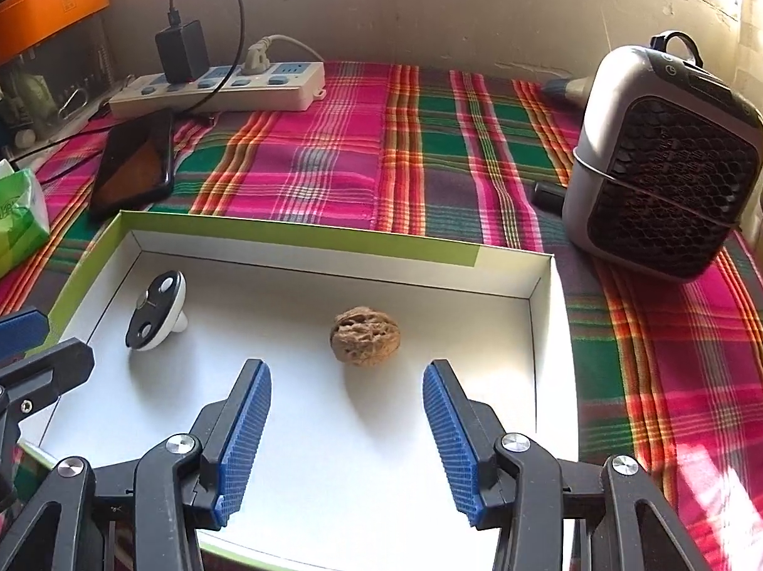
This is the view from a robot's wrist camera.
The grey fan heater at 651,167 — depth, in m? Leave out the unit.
0.14
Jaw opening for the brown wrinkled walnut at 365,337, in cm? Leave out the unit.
3
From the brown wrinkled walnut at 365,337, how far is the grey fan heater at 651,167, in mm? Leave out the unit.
168
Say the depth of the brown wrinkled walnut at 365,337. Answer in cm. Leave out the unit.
16
